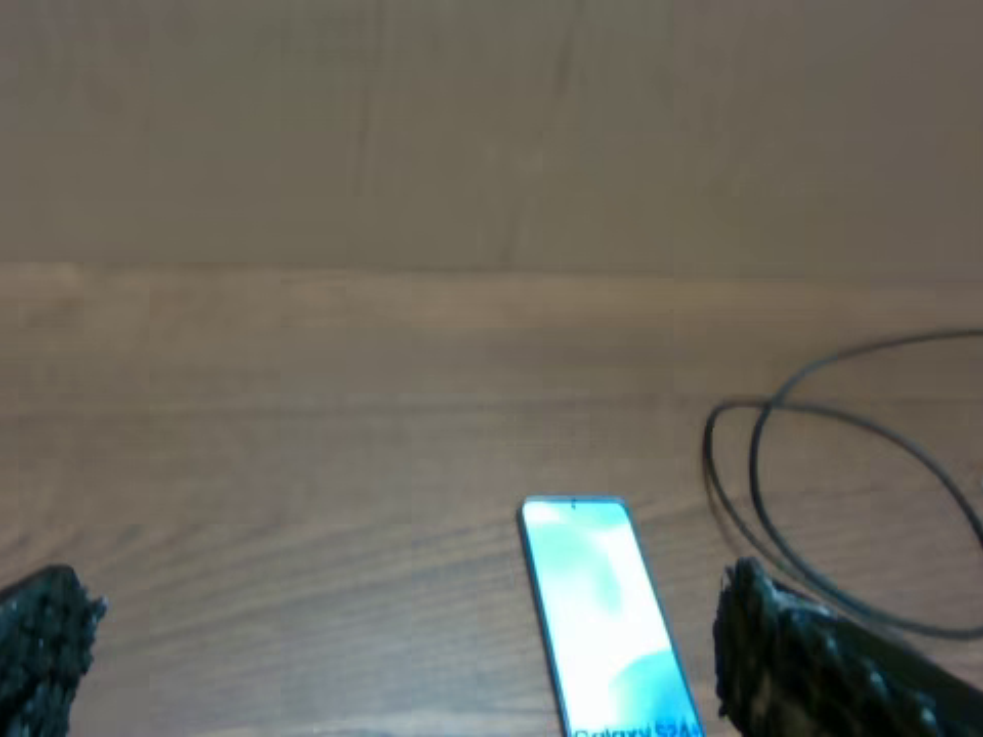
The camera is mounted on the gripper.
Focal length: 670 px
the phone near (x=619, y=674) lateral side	right
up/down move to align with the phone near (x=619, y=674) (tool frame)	down: 0.243 m
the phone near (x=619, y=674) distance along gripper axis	0.186 m
